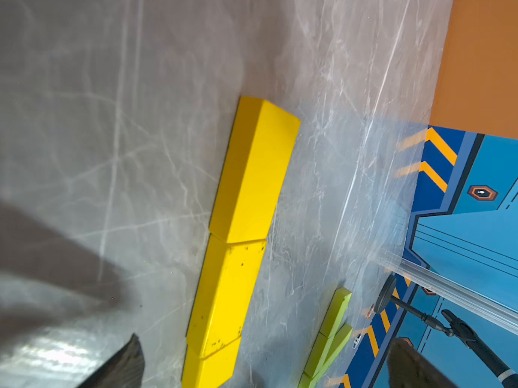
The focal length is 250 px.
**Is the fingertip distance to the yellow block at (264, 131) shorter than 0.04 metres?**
no

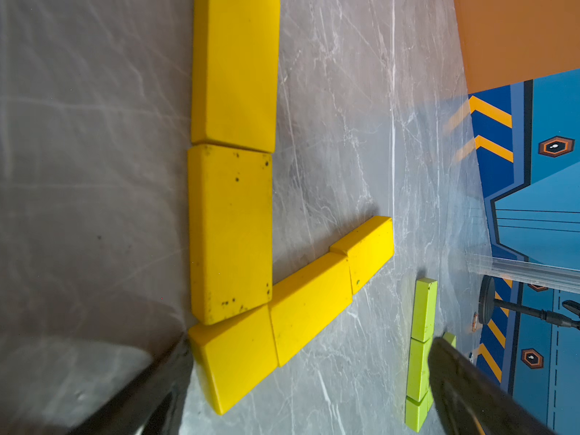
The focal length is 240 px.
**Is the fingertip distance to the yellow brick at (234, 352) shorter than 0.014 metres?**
no

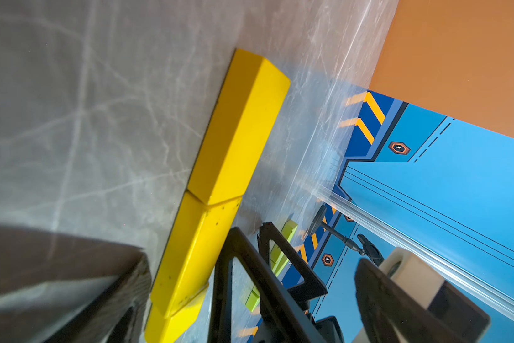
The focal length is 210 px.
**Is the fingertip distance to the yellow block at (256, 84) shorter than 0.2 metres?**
yes

